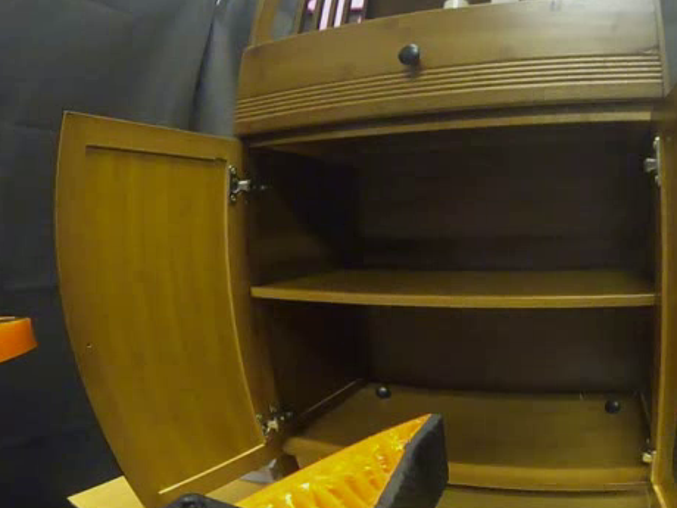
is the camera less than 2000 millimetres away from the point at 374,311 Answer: yes
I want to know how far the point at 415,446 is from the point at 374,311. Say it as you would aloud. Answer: nine hundred five millimetres
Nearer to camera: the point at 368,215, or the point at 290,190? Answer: the point at 290,190
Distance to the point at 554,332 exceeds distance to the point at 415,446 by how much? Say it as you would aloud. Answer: seven hundred twenty-two millimetres
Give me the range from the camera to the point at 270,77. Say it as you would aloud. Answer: six hundred twenty-two millimetres
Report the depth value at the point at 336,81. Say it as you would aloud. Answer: five hundred seventy millimetres
